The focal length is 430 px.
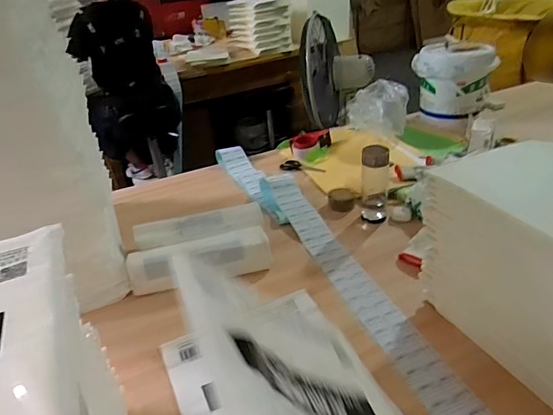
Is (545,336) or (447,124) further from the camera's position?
(447,124)

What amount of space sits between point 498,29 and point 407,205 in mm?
1534

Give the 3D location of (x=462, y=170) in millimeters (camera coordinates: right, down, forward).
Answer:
(366, -72, 839)

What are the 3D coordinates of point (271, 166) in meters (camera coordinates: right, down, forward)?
(-0.017, -0.131, 1.380)

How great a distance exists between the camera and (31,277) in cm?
39.1

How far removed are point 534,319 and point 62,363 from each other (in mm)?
579

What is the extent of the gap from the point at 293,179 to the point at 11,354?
0.970 metres

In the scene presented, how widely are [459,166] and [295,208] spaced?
42.7 centimetres

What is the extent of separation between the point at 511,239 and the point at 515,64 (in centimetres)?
201.1

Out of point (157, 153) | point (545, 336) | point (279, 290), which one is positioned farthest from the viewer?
point (157, 153)

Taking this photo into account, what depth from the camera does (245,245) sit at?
2.971 feet

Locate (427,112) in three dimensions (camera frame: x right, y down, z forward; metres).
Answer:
(0.534, -0.336, 1.507)

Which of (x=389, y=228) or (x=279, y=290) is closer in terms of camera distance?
(x=279, y=290)

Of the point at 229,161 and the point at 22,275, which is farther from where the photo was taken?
the point at 229,161

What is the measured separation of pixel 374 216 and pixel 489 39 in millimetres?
1651

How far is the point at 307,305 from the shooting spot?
819mm

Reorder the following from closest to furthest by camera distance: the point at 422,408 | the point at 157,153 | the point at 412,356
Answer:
the point at 422,408 < the point at 412,356 < the point at 157,153

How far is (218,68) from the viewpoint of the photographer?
2.573m

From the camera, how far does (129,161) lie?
254.1cm

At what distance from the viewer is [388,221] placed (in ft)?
3.441

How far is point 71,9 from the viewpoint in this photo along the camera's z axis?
2.147 m

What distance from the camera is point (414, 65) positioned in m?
1.500

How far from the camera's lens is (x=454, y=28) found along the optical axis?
2.361 meters
